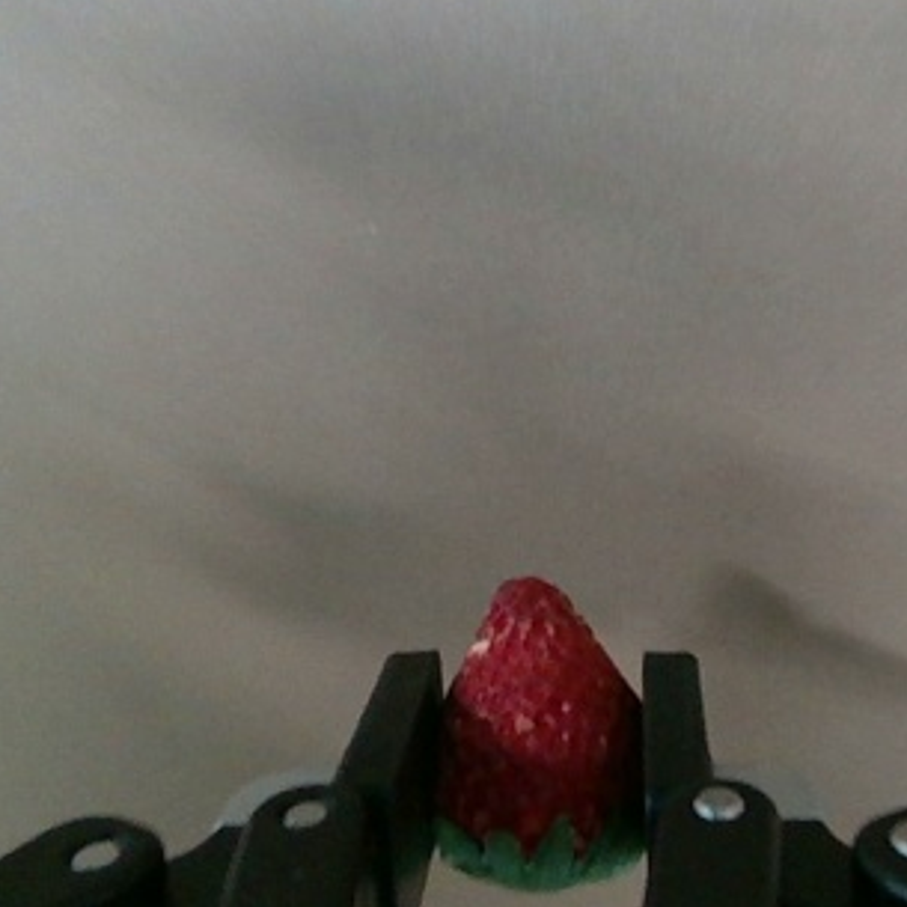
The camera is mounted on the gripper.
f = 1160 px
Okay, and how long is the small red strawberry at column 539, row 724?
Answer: 37 millimeters
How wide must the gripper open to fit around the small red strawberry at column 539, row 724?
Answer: 24 millimeters
